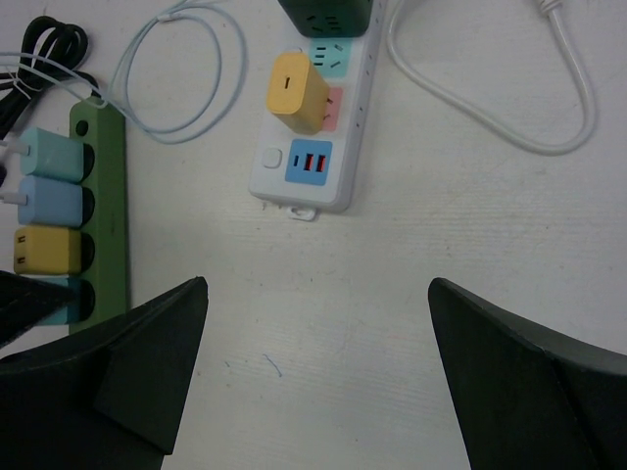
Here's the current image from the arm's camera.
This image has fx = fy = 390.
Is the statement 'the yellow adapter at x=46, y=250 is to the left of the gripper, as the camera sees it' false or true?
=> true
To swap the yellow adapter and the yellow plug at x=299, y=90, which way should someone at the camera slide the yellow plug, right or left?
=> left
To wedge a folded napkin into the gap between the white power strip at x=312, y=190 and the green power strip at x=99, y=127, which side of the white power strip at x=312, y=190 should it go against, from the camera's view: left or right?
=> left
If this image were rotated 180 degrees, on which side of the white power strip at x=312, y=190 would the green power strip at x=99, y=127 be, right or left?
=> right
